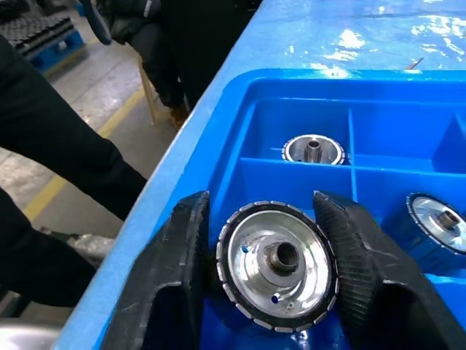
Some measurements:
After the wrist spins the camera 180 degrees about its viewing axis, where does the blue tray at (371, 122) appear, left or right?
Answer: left
Would a gripper nudging the blue tray at (371, 122) straight to the image's closest side edge push it left or right?
Answer: right
